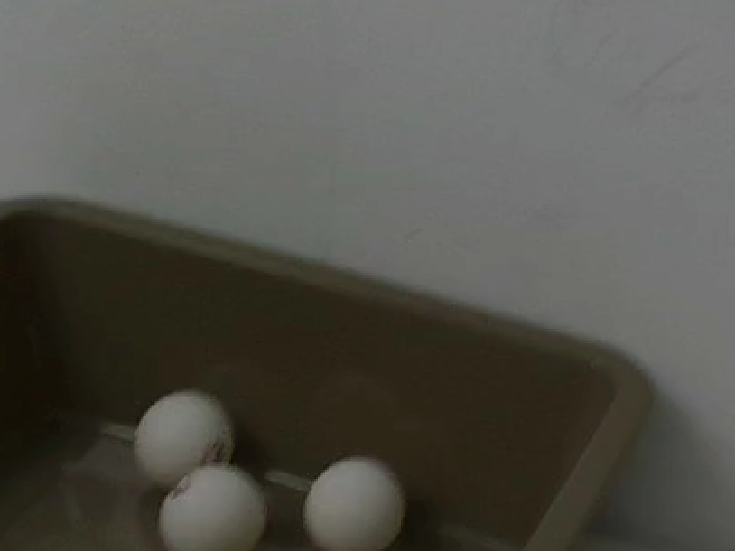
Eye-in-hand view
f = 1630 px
Please report the distance between the lens and the surface at (584, 309).

669 mm

Please report the distance between the lens and the surface at (587, 6).

609 mm

Please report the distance between the lens and the surface at (232, 154).

711 mm

Please report the distance between the lens and the surface at (701, 447).

675 mm

Please report the distance between the lens and the surface at (448, 49).

643 mm

Please report the distance between the lens and the surface at (530, 515).

685 mm

